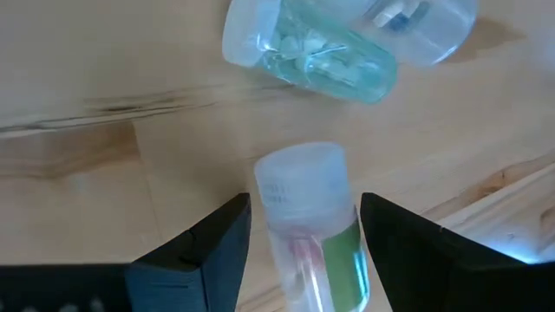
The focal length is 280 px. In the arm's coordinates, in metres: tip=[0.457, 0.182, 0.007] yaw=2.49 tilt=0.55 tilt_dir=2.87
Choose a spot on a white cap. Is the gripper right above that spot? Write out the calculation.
White cap: pixel (302, 184)
Where the gripper would land: (311, 204)
Offset right in the picture ≈ -0.014 m
Offset up in the picture ≈ 0.013 m
Picture right, in the arm's axes = (cos(yaw), sin(yaw)) = (cos(2.49), sin(2.49)) = (-0.795, 0.606)
Picture up, in the arm's axes = (-sin(yaw), cos(yaw)) = (-0.606, -0.795)
Move = offset right × picture right + offset up × picture up = -0.014 × (-0.795, 0.606) + 0.013 × (-0.606, -0.795) = (0.003, -0.019) m
Goal = tip + move = (0.457, 0.182) + (0.003, -0.019) = (0.460, 0.163) m
Distance to move = √(0.003² + (-0.019)²) = 0.019 m
Lined up (within 0.02 m)? 0.019 < 0.02, so yes
